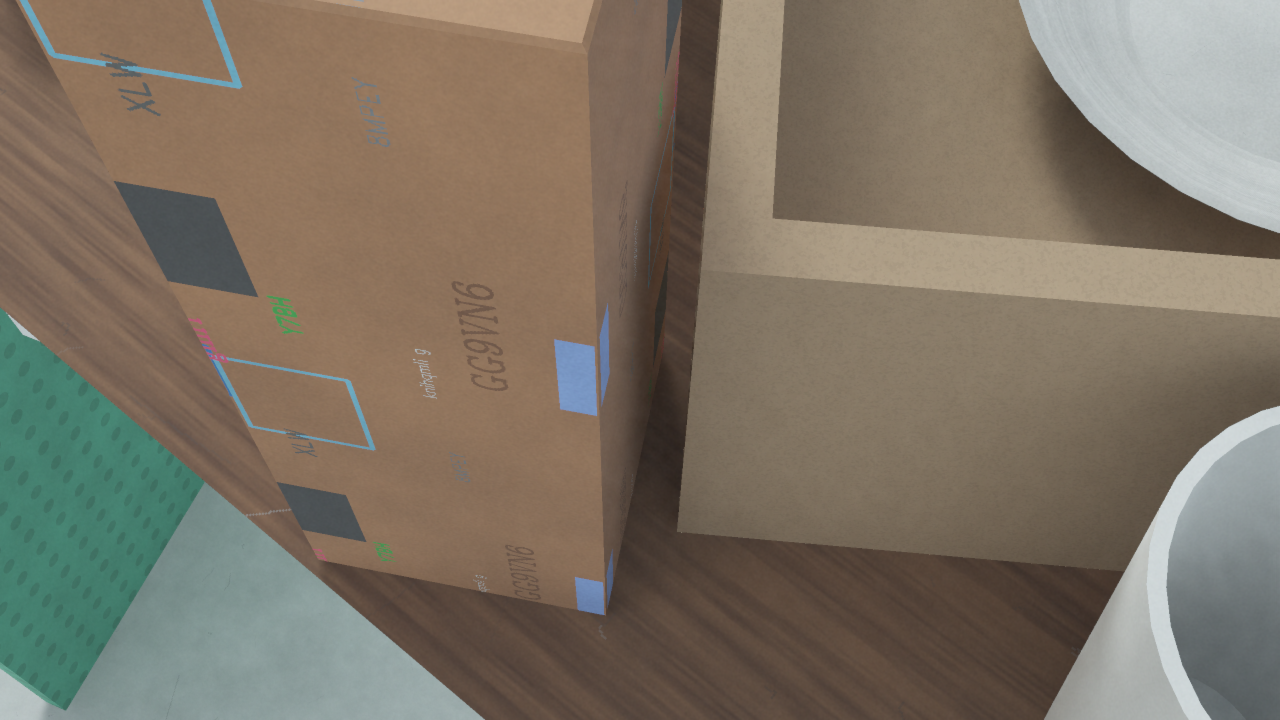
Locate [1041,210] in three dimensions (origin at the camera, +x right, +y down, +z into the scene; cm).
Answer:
(10.9, -4.1, 38.6)

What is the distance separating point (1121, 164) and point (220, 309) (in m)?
0.262

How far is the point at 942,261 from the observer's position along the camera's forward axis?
0.240 m

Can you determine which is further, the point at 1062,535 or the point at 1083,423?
the point at 1062,535

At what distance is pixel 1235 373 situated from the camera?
0.253 meters

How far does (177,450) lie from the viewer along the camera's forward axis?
353 millimetres

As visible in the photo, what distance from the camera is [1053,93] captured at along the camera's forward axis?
40.5cm

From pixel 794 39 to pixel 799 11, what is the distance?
0.035 feet

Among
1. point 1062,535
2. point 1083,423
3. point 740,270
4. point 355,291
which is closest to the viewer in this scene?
point 355,291

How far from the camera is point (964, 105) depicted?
40.2 centimetres

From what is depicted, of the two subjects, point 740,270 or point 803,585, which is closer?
point 740,270

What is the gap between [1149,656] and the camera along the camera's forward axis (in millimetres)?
221

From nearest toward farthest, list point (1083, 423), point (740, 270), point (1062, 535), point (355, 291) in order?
1. point (355, 291)
2. point (740, 270)
3. point (1083, 423)
4. point (1062, 535)

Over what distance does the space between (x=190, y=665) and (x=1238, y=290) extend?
1.163 m

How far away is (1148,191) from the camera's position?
0.389m

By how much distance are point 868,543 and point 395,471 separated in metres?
0.121

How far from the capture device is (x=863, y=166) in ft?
1.286

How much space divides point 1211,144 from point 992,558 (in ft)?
0.438

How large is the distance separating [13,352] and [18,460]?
95 mm

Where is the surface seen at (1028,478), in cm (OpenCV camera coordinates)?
(8.2, 2.5, 29.9)

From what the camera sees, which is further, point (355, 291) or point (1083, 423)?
point (1083, 423)

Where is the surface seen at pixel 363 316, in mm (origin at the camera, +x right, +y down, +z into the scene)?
(-44, -7, 224)

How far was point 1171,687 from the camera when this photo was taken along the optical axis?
21.4cm
